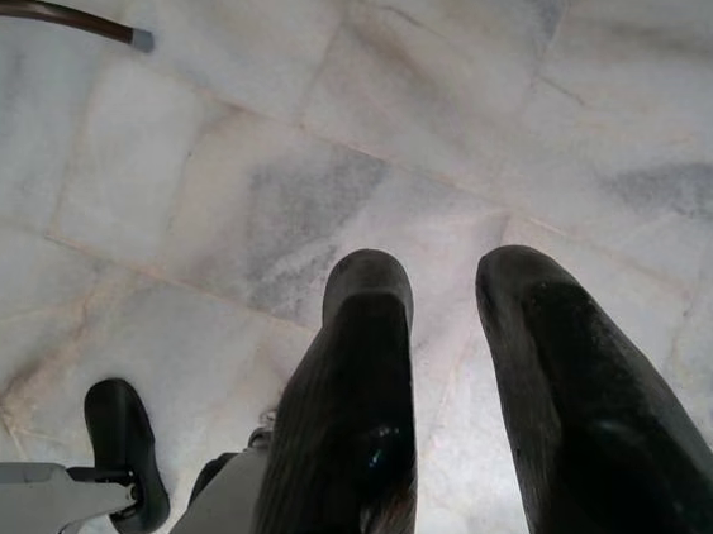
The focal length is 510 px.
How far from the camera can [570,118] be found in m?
0.689

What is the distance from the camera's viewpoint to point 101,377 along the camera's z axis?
2.136 feet

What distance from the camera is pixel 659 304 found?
676 millimetres

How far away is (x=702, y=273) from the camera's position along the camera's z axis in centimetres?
68.1

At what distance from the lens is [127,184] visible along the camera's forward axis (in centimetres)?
66.9

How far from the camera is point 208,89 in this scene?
2.228ft

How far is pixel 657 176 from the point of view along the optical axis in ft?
2.256

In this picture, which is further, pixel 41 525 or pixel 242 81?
pixel 242 81

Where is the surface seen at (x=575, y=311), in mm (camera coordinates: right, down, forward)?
(29, 6, 67)

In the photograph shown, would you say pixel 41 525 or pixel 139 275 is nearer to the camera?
pixel 41 525

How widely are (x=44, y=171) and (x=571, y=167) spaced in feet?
2.280

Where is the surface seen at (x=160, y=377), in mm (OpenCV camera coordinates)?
(-249, 141, 652)

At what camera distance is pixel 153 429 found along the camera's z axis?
64.8cm

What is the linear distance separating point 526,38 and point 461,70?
0.102 meters

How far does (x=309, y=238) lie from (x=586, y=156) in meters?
0.391

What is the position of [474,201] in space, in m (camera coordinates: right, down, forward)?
(0.157, -0.086, 0.676)

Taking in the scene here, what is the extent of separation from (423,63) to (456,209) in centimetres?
20.3

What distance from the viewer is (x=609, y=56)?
698mm

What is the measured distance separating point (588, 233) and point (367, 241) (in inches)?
11.70

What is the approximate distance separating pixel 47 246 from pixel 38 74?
22.6cm
